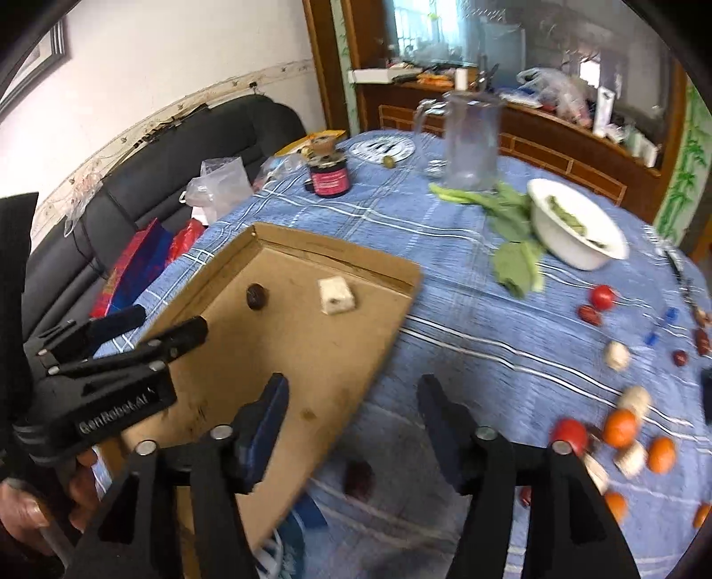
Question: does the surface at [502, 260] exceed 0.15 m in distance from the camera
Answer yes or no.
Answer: Yes

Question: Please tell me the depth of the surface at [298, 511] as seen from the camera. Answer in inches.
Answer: It's 5.8 in away.

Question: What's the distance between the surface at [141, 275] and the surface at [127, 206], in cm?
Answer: I'd say 42.4 cm.

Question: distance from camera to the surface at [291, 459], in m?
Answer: Roughly 0.170 m.

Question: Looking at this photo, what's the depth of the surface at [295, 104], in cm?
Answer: About 116.3 cm from the camera.

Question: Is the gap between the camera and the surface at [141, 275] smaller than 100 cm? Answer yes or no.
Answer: Yes

